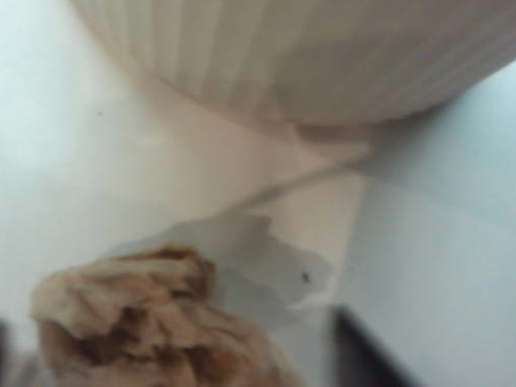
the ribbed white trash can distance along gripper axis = 27 mm.
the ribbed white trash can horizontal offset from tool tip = 28 mm to the right.
